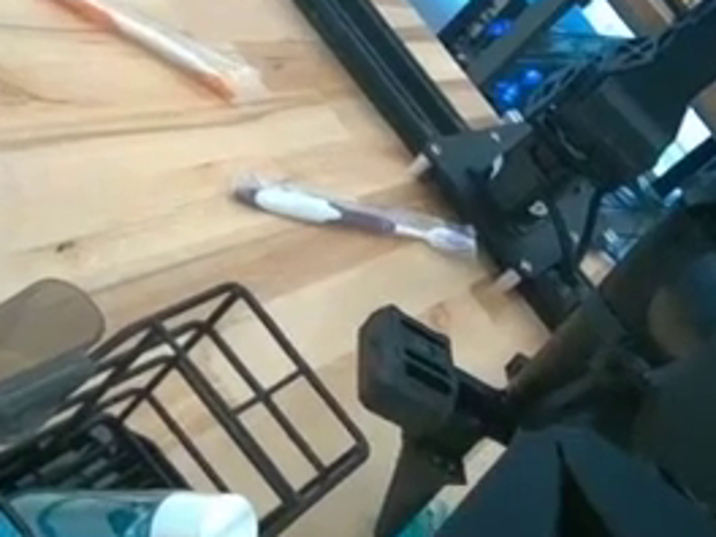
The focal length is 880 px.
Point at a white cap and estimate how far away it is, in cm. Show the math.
Location: (202, 522)
Opposite edges: (150, 532), (256, 532)
Span in the image = 256 - 150 = 106 px
True span ~ 2.9 cm
Distance from the camera = focal length * true span / span in the image = 880 * 2.9 / 106 = 24.1 cm
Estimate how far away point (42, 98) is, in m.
0.426
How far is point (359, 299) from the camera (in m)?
0.515
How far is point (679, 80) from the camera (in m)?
0.566
